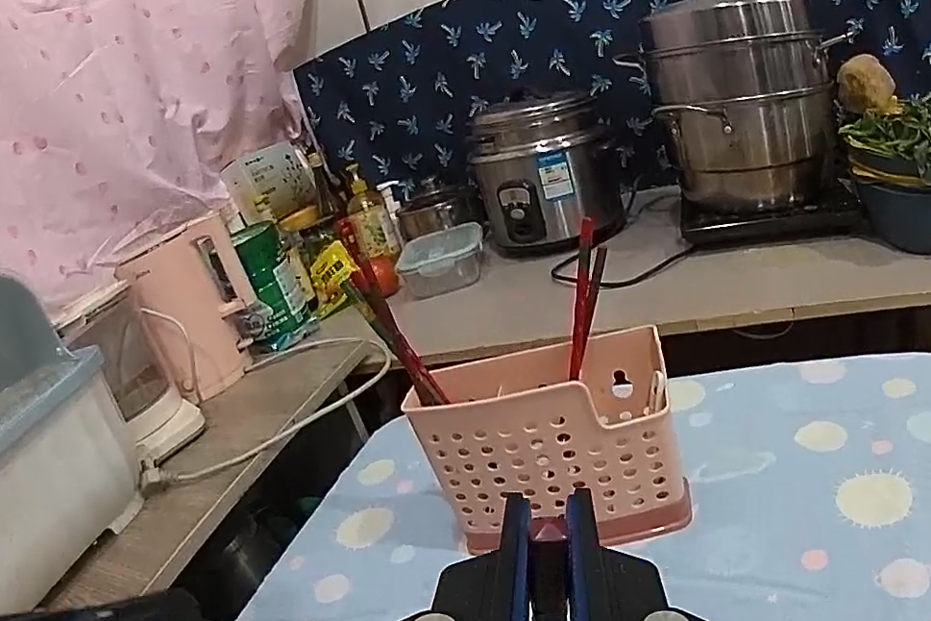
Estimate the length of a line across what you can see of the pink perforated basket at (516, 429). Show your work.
Physical size ≈ 17.9 cm
Opposite edges: (436, 472), (672, 426)
Size in pixels = √((672 − 436)² + (472 − 426)²) = 240 px
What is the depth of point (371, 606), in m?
0.45
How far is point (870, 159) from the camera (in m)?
0.67
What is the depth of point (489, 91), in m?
1.16
